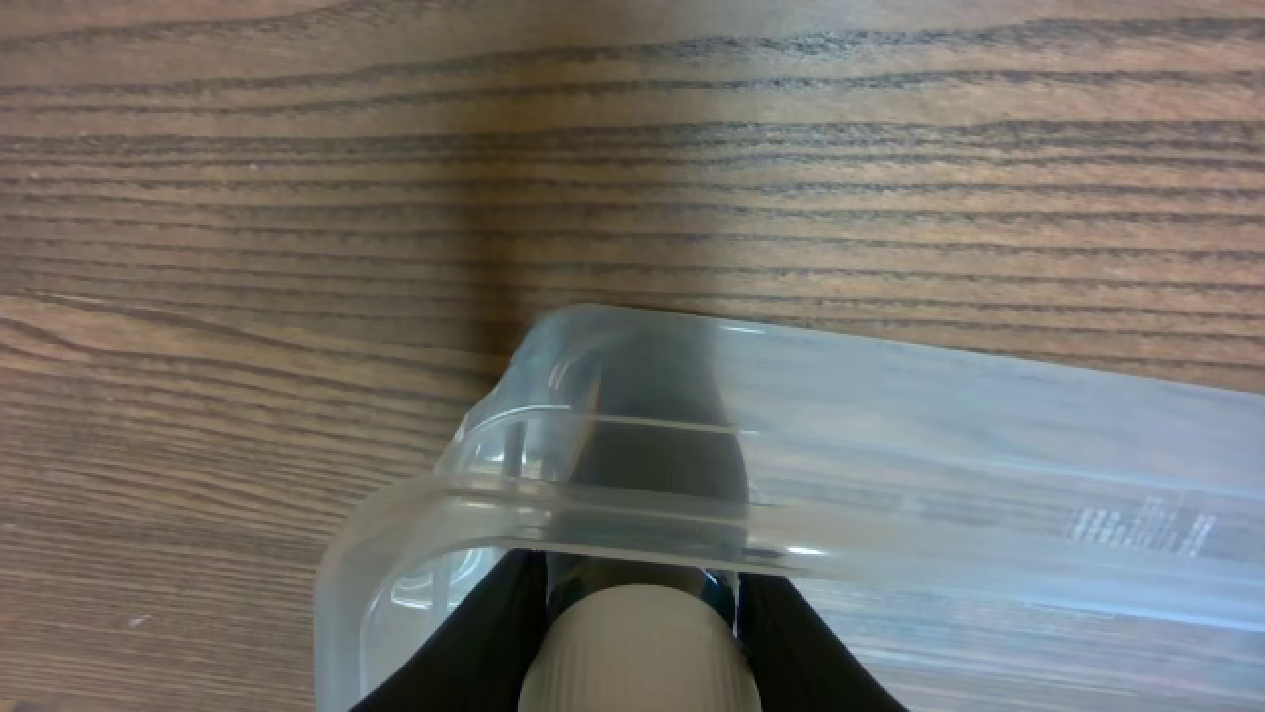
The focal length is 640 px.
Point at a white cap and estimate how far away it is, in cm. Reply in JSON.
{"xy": [639, 653], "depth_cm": 7.2}
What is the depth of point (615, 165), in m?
0.151
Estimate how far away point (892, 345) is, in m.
0.169
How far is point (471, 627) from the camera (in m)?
0.069
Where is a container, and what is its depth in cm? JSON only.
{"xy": [999, 505], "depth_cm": 19.0}
